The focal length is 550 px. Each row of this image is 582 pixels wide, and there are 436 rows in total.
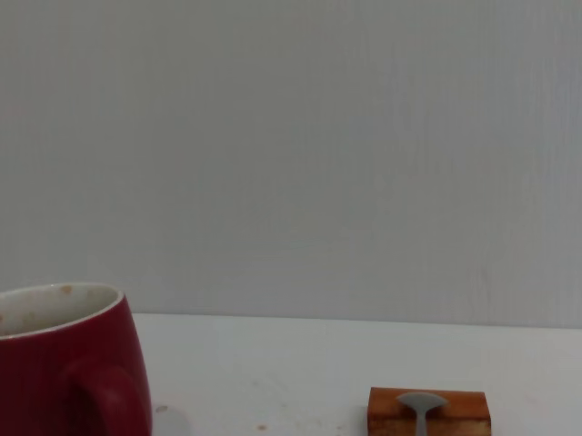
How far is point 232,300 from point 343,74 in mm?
212

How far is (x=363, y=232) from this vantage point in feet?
1.44

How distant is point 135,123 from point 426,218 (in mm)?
249

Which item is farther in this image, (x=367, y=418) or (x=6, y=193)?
(x=6, y=193)

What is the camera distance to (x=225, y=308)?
48.4 centimetres

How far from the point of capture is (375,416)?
0.29 m

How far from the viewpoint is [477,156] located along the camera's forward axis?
1.337 ft

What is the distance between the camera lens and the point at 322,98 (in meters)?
0.42

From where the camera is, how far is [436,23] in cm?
39.0

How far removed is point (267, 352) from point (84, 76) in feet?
0.89

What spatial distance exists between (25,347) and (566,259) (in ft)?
1.19

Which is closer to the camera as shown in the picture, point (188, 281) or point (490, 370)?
point (490, 370)

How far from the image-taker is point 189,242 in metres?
0.48

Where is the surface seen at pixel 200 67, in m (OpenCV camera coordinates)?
(-0.076, -0.119, 0.434)

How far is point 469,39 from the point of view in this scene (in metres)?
0.39

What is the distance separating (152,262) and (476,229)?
0.28m

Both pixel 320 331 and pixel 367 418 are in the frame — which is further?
pixel 320 331

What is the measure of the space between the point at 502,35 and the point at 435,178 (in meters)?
0.11

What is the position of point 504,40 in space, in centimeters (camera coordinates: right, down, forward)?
(14.3, -12.4, 38.4)

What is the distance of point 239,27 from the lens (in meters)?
0.42

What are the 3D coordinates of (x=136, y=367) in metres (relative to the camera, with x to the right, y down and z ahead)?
(-0.073, 0.067, 0.252)
